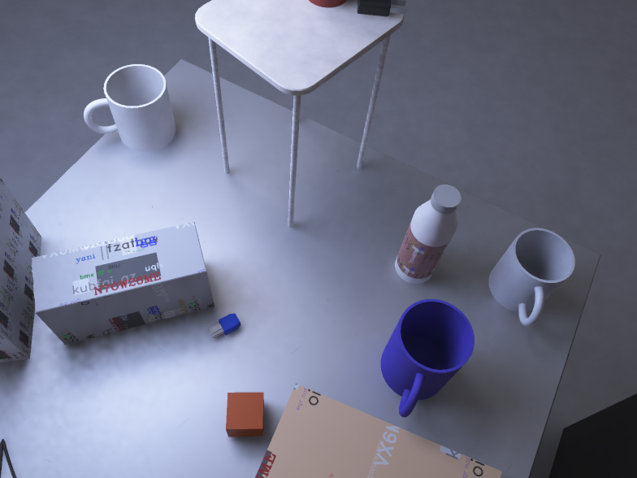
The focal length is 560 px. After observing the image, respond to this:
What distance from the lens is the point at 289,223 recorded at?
0.75 m

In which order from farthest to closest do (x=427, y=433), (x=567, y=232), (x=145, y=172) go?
1. (x=567, y=232)
2. (x=145, y=172)
3. (x=427, y=433)

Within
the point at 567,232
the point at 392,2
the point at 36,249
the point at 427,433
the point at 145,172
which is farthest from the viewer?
the point at 567,232

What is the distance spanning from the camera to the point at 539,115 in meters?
1.75

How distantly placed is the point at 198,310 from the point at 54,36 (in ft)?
4.86

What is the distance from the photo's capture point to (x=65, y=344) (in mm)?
651

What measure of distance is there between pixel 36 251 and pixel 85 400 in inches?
7.97

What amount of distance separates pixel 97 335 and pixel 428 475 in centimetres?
40.4

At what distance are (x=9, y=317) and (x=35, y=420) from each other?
11.7cm

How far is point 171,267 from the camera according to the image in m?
0.61

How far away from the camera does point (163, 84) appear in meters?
0.75

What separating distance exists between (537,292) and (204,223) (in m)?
0.43

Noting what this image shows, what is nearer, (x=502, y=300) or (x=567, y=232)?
(x=502, y=300)

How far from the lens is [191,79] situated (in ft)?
2.89

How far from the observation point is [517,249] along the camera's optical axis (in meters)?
0.71

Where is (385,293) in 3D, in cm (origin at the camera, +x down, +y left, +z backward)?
(6.9, -8.6, -71.6)

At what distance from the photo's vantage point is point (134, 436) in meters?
0.61

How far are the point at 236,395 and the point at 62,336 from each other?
21.2cm

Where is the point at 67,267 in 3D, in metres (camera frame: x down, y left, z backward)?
(0.031, 0.269, -0.597)

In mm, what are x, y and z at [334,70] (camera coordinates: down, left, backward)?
(-163, -15, -541)

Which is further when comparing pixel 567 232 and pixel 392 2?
pixel 567 232

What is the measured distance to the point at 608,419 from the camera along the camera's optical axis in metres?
1.06
